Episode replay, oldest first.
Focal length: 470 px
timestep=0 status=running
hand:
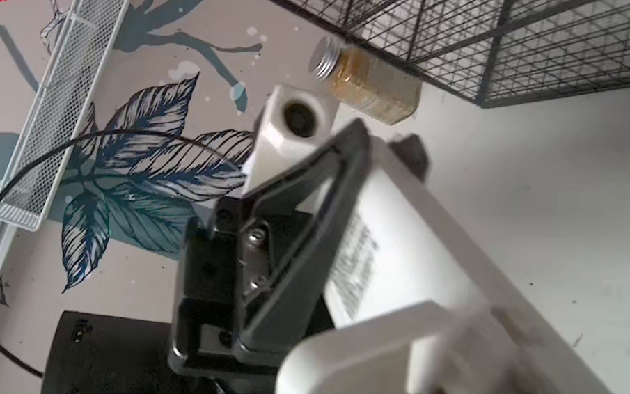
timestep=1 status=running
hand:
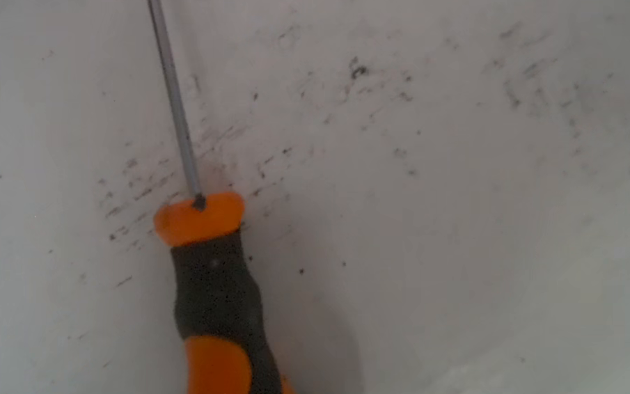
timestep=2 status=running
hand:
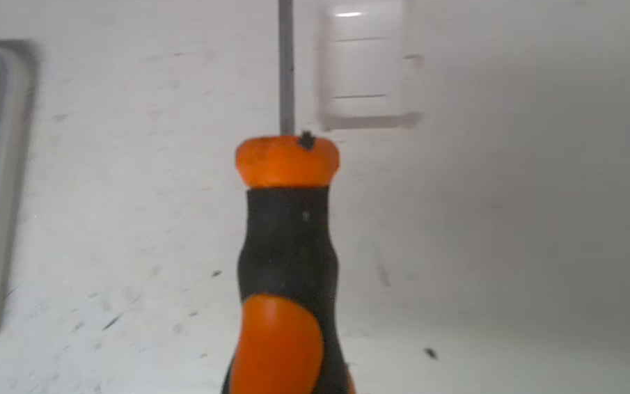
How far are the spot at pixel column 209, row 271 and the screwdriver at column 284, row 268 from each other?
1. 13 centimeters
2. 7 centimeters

1.

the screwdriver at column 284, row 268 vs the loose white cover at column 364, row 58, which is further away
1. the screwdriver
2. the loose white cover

2.

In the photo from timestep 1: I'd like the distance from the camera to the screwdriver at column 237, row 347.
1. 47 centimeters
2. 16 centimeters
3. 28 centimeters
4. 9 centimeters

4.

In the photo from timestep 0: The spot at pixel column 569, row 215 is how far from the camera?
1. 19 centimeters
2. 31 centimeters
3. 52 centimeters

2.

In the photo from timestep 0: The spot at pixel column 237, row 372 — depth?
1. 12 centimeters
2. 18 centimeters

2.

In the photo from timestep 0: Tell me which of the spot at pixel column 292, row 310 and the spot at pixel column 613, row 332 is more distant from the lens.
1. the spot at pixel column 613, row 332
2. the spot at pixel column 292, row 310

1.

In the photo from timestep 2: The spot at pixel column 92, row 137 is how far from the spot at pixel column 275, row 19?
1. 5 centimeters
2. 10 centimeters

2.

